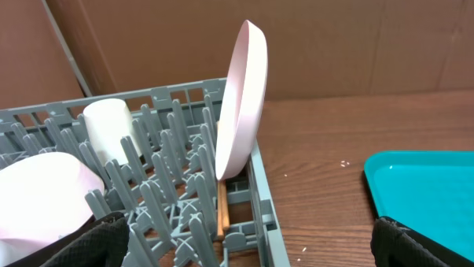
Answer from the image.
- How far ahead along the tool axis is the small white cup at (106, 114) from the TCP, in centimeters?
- 26.1 cm forward.
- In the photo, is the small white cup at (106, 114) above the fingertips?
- Yes.
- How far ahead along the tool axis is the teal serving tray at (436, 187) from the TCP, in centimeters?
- 18.8 cm forward.
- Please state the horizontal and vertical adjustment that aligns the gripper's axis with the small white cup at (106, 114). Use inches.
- The gripper should go 8.0 in to the left and 2.2 in down.
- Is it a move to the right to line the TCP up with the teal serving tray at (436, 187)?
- yes
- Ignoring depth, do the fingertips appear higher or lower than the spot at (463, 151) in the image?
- In the image, the fingertips appear lower than the spot at (463, 151).
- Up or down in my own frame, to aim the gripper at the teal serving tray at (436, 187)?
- The gripper should go down.
